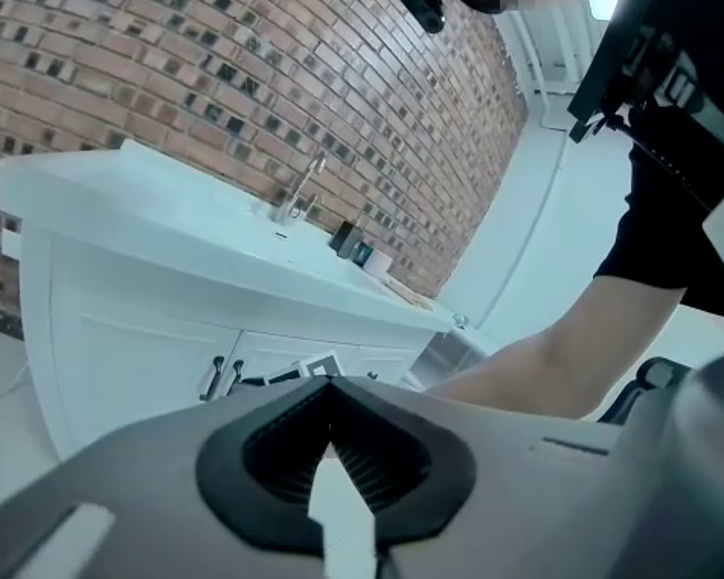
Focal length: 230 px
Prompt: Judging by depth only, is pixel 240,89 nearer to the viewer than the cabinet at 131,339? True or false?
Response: False.

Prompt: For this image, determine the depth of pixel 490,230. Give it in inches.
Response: ~61.7 inches.

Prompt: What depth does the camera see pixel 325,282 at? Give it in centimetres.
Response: ~33.4 centimetres.

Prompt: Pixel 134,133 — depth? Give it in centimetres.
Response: ~34.3 centimetres.

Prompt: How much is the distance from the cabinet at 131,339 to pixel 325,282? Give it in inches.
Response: ~11.9 inches.

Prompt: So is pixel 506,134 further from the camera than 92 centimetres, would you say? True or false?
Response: True.

